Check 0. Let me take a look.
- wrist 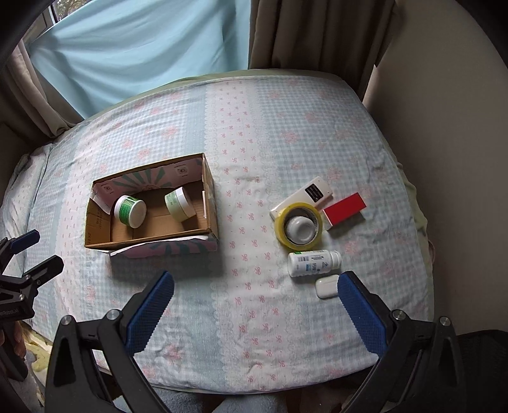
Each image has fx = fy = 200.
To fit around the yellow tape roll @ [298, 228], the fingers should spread 0.096 meters.
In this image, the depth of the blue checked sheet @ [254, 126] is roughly 0.519 meters.
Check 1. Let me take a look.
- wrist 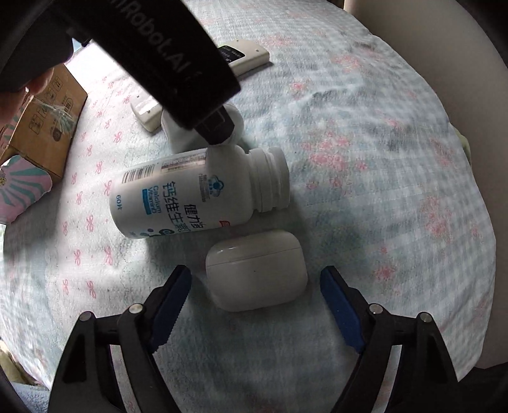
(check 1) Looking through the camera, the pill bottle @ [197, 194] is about 0.095 meters away.
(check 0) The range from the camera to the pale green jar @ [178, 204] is 0.374 meters.
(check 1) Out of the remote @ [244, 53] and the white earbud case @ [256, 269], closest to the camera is the white earbud case.
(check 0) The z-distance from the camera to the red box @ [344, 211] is 0.386 meters.
